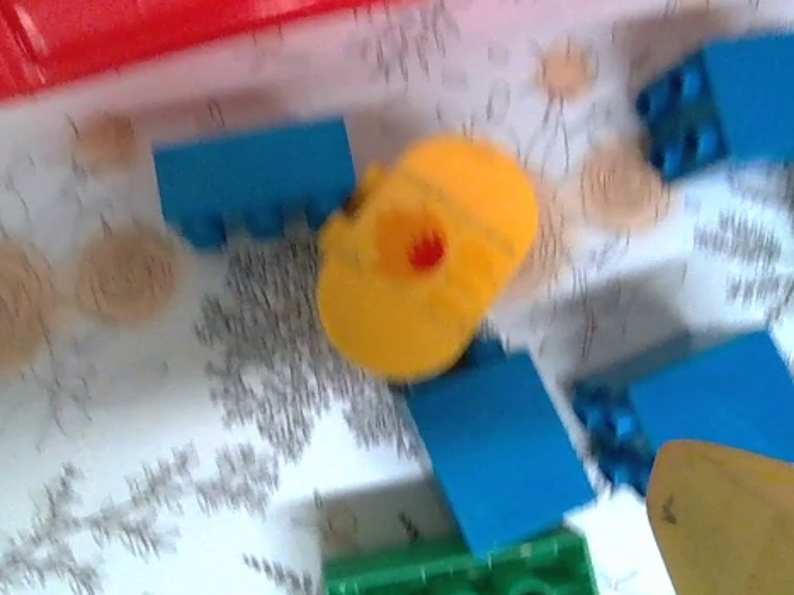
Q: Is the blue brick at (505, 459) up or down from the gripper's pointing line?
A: down
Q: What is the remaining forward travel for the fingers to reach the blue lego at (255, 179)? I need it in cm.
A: 8
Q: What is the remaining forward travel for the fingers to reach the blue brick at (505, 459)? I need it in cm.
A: 4
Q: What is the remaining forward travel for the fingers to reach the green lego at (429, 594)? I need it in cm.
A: 4
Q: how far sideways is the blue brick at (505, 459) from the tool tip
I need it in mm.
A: right by 44
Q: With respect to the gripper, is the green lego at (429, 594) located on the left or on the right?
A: right
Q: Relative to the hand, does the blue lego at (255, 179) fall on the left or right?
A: left
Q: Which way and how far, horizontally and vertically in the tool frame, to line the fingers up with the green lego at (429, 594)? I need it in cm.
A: right by 3 and down by 8
